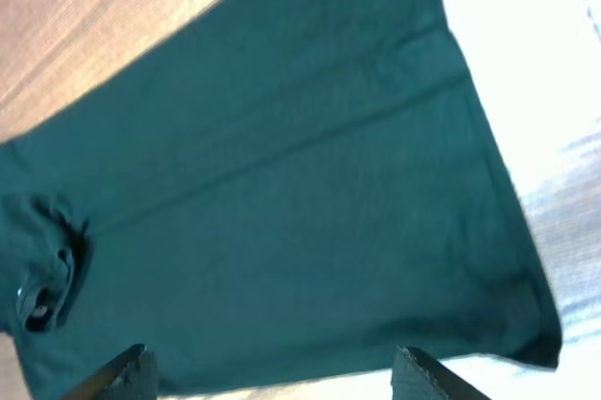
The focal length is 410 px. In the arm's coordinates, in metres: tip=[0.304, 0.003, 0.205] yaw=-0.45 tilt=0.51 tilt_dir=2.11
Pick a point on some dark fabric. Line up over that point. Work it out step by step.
Dark fabric: pixel (253, 216)
Spot straight below the gripper: (402, 226)
Gap right in the image ≈ -0.120 m
Gap up in the image ≈ -0.002 m
Image right, in the arm's axes = (cos(yaw), sin(yaw)) = (cos(-0.45), sin(-0.45)) = (0.900, -0.435)
Image up, in the arm's axes = (-sin(yaw), cos(yaw)) = (0.435, 0.900)
Move = gap right · image right + gap up · image up = -0.120 · (0.900, -0.435) + (-0.002) · (0.435, 0.900) = (-0.109, 0.050) m
Goal = tip + move = (0.304, 0.003) + (-0.109, 0.050) = (0.195, 0.053) m
Distance to move = √((-0.109)² + 0.050²) = 0.120 m
Lined up before the move (within 0.02 m)? 0.120 ≥ 0.02, so no
